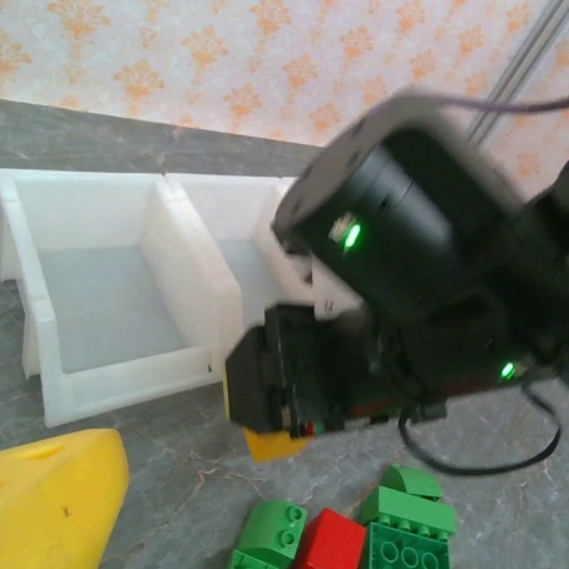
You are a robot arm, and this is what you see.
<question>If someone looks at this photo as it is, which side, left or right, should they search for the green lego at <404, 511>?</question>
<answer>right</answer>
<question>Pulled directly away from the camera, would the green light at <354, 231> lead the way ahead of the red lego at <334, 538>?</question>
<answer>no</answer>
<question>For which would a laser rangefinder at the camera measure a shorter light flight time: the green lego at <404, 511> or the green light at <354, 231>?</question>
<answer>the green light</answer>
